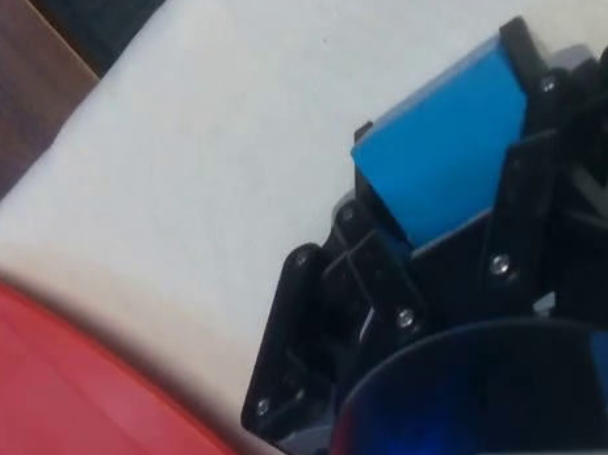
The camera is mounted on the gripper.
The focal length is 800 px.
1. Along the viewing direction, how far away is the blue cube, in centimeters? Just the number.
20.1
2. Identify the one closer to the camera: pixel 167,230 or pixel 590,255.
pixel 590,255
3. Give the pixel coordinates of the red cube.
Can't see any red cube.
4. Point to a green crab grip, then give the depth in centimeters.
No green crab grip in this image.
